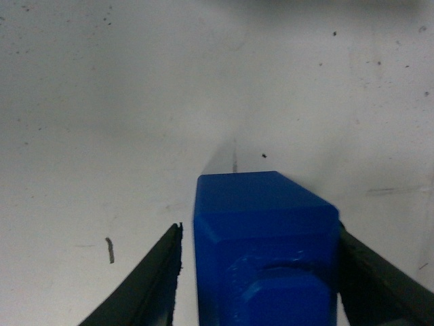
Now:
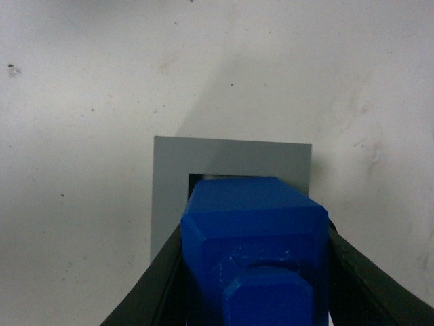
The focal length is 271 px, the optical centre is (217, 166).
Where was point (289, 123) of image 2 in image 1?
out of view
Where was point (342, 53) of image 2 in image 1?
out of view
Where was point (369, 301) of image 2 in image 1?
on the gripper
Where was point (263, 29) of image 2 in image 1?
out of view
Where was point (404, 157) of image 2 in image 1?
out of view
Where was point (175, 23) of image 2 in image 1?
out of view
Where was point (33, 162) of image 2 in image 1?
out of view
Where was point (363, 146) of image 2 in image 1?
out of view
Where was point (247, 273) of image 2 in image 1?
on the gripper
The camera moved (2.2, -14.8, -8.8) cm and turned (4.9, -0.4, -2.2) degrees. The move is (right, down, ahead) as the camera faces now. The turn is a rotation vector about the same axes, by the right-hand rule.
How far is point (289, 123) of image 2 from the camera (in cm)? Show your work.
Match in image 1: out of view, so can't triangulate
Estimated depth: about 23.4 cm
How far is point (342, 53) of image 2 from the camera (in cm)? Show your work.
Match in image 1: out of view, so can't triangulate
Estimated depth: about 23.6 cm
